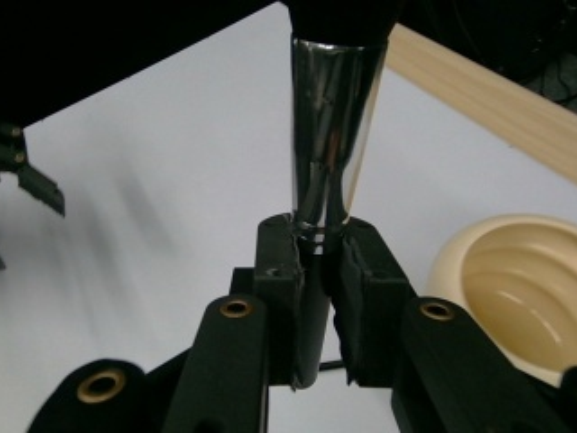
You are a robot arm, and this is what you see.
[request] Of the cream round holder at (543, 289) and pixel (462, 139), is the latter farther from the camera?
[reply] Yep.
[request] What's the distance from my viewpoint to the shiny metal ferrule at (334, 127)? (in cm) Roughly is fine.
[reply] 7
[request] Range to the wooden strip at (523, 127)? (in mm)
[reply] 408
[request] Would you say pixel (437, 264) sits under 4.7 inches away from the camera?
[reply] Nope.
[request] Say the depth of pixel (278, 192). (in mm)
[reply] 376
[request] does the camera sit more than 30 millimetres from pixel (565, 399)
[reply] Yep.
